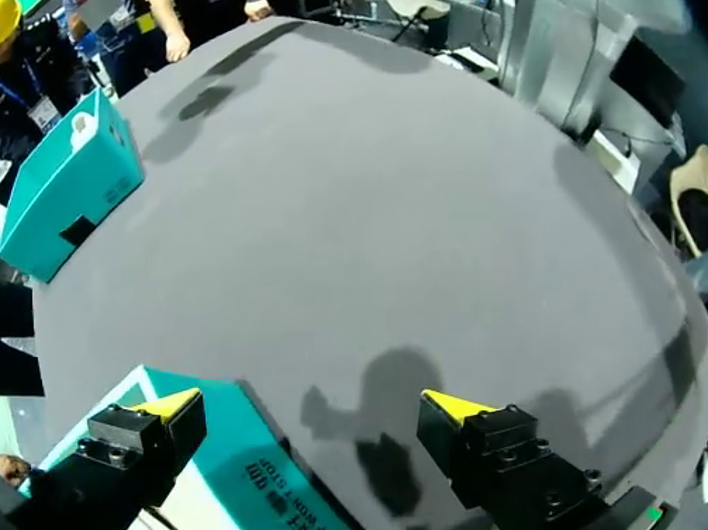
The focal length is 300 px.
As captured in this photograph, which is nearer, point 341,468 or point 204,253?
point 341,468

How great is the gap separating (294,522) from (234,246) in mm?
293

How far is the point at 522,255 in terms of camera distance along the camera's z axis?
302mm

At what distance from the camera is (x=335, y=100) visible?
445mm

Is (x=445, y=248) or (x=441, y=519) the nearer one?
(x=441, y=519)

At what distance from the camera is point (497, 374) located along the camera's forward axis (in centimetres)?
25.0

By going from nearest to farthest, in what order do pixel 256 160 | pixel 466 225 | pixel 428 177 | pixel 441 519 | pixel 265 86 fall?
pixel 441 519
pixel 466 225
pixel 428 177
pixel 256 160
pixel 265 86

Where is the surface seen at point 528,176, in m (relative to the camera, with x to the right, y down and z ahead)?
(0.244, -0.126, 0.351)

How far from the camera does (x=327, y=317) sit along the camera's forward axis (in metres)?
0.288

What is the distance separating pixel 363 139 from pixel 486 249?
0.221 meters

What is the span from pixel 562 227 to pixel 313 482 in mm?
406

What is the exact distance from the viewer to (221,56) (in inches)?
24.52

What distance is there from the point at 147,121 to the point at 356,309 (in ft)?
2.166

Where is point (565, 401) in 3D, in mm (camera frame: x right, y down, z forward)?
(225, 134, 229)

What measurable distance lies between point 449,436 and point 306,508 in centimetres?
16.8

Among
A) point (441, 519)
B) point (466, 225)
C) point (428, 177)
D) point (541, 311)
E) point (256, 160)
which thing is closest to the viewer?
point (441, 519)

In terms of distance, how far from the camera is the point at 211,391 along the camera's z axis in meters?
0.206

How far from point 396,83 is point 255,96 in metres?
0.261

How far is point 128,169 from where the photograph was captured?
0.378 metres

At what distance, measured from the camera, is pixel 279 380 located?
0.263 meters

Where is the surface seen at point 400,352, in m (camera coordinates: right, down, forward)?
(0.044, 0.081, 0.268)

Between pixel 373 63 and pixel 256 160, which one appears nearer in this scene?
pixel 256 160

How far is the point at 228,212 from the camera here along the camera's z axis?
0.356 meters
